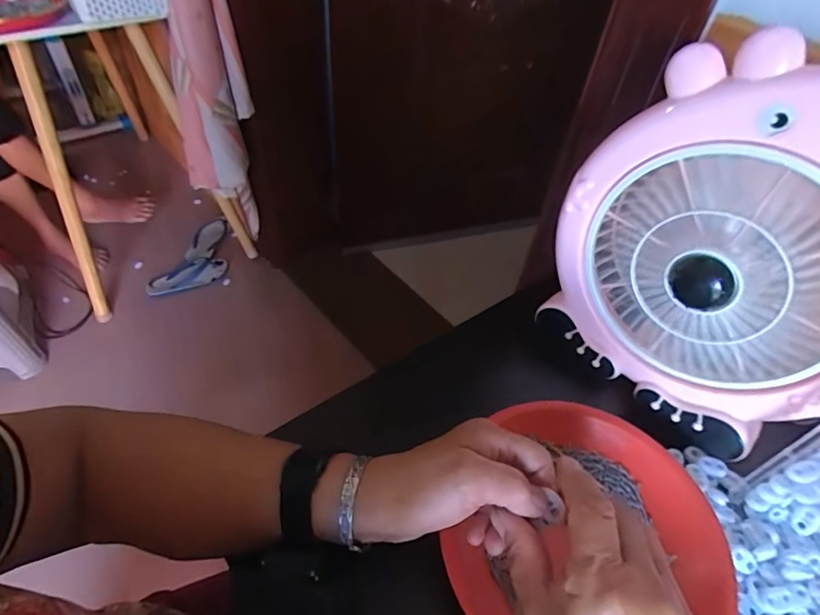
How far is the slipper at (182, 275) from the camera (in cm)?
149.3
